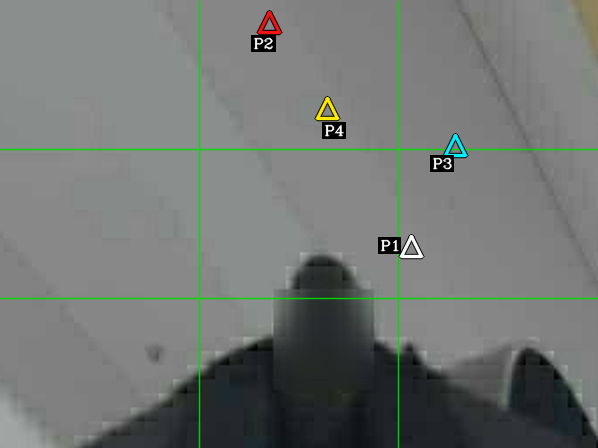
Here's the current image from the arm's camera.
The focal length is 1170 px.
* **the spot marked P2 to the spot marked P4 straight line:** 2 inches
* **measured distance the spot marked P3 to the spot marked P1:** 3 inches
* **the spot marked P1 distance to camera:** 27 inches
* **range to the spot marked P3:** 26 inches
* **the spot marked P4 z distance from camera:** 25 inches
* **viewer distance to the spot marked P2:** 24 inches
